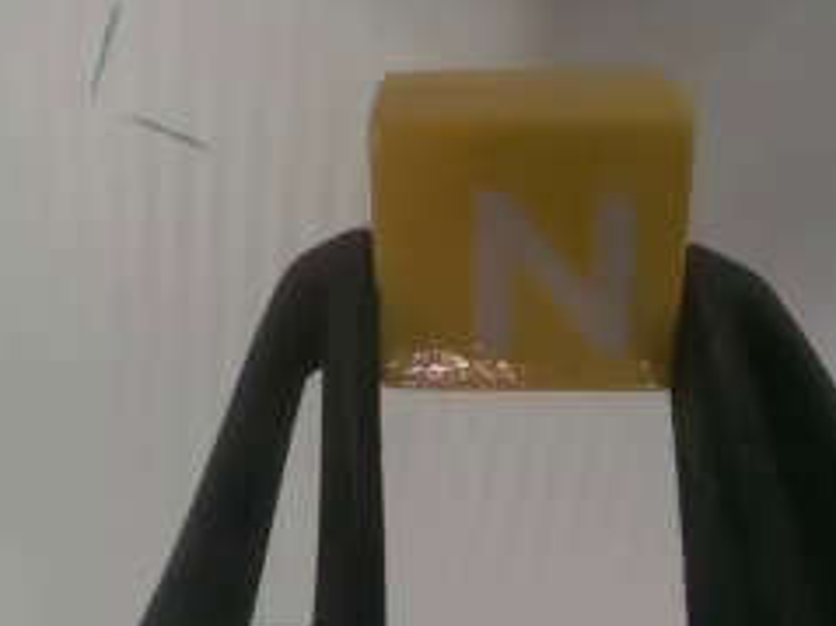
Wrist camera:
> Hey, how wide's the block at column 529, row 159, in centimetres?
3 cm
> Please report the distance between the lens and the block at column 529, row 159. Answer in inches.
4 in
